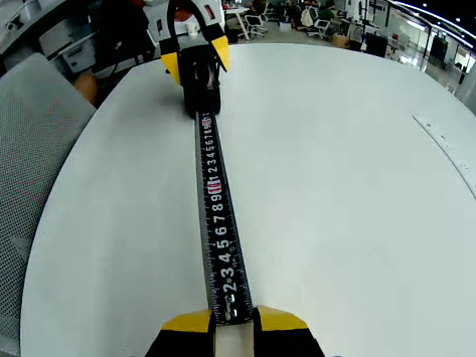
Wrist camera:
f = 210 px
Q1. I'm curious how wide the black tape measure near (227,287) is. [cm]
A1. Best guess: 2.4cm.

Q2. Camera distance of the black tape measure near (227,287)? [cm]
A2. 11.9cm.

